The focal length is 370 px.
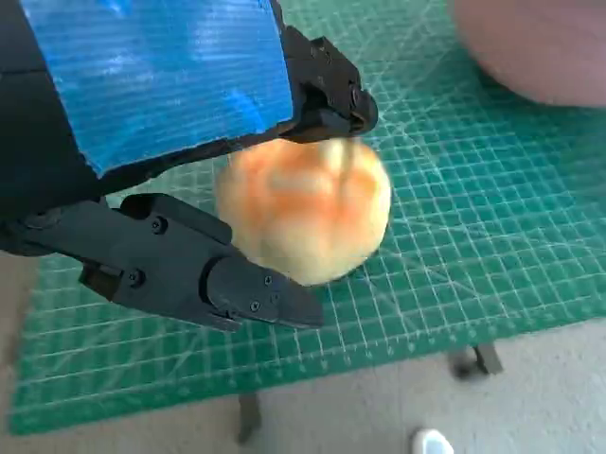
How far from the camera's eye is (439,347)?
0.532 ft

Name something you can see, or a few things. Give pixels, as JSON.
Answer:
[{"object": "bun", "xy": [308, 208]}]

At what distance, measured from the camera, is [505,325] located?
16.8 cm

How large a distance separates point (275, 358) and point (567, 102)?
0.698 feet

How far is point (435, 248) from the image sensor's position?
0.188 metres

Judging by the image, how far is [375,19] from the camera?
296 mm

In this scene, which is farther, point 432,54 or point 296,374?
point 432,54

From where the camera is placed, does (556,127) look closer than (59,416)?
No

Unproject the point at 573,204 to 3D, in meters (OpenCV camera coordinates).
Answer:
(0.152, -0.014, 0.206)

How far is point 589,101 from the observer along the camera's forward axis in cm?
20.1

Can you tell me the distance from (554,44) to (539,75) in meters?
0.022

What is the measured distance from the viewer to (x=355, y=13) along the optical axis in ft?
0.980

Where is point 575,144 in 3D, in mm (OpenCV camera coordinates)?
(171, -53, 230)

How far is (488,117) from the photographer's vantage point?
0.787 ft

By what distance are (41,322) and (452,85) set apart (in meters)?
0.277

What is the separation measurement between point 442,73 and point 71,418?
29.1 centimetres

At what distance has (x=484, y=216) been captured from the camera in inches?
7.85
